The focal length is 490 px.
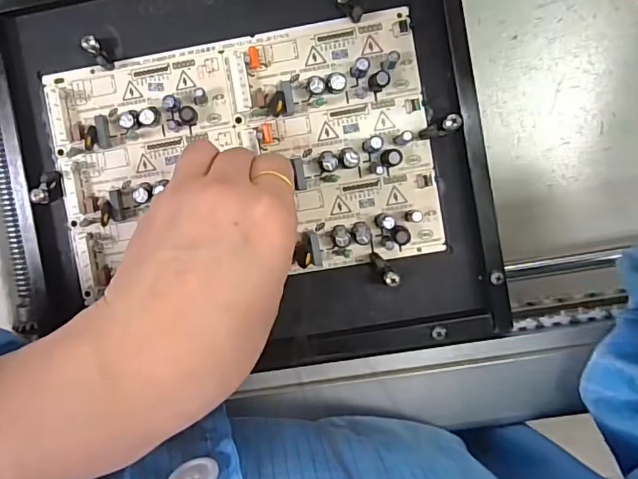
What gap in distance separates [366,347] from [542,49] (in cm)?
26.4

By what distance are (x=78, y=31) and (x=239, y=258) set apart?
177mm

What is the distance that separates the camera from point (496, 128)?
1.277ft

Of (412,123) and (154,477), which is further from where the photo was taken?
(412,123)

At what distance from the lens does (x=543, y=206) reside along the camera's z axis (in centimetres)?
39.8

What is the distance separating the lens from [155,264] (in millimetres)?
184

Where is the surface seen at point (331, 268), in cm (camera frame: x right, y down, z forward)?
(0.5, 1.5, 29.0)

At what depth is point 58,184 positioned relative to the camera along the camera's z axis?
0.268m

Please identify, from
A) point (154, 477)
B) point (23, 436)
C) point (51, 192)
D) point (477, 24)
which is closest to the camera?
point (23, 436)

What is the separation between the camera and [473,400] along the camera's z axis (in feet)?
1.026

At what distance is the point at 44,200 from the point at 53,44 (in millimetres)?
91

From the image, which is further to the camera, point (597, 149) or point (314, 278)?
point (597, 149)

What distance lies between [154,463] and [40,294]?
0.125 metres

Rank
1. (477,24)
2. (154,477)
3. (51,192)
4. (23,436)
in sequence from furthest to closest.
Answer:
(477,24) > (51,192) > (154,477) > (23,436)

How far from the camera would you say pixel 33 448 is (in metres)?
0.172

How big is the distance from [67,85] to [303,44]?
0.455 feet

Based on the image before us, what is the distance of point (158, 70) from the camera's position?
26.3 cm

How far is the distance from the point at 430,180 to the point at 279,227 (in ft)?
0.409

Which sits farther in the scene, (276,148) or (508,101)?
(508,101)

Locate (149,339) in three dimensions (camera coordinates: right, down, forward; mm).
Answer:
(-63, 36, 179)

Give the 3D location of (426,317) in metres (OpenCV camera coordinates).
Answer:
(0.058, 0.041, 0.296)

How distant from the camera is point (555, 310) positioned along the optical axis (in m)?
0.311

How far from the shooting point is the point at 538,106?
0.389 m
